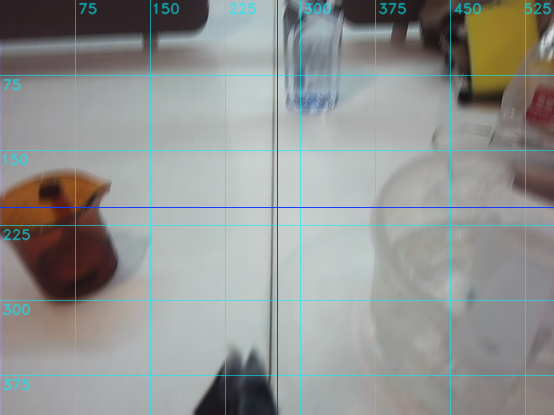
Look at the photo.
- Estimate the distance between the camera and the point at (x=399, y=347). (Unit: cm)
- 21.2 cm.
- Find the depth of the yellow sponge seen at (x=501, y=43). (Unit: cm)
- 43.0 cm.
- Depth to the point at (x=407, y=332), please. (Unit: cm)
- 21.2 cm.
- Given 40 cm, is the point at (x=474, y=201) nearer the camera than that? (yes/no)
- Yes.
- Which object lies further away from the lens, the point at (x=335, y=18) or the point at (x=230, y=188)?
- The point at (x=335, y=18).
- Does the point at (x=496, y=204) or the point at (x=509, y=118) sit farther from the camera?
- The point at (x=509, y=118).
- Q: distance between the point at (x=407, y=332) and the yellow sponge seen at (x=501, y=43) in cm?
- 37.0 cm.
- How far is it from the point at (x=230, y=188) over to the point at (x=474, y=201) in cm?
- 18.8 cm.
